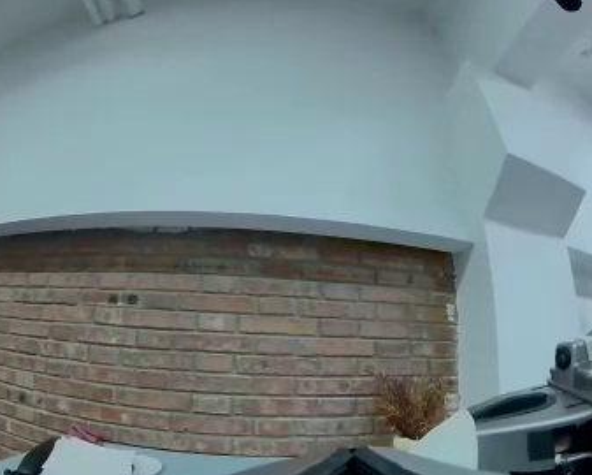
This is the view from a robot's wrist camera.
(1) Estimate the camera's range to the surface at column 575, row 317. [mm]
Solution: Somewhere near 582 millimeters.
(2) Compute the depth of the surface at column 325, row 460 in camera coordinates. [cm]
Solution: I'd estimate 7.8 centimeters.
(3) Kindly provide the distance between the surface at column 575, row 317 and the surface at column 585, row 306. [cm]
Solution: 48.3 centimeters or so.
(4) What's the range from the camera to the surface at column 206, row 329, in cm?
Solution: Somewhere near 74.1 centimeters.
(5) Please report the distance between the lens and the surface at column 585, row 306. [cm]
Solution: Maybe 80.0 centimeters.
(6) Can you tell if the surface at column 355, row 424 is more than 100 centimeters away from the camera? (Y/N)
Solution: N
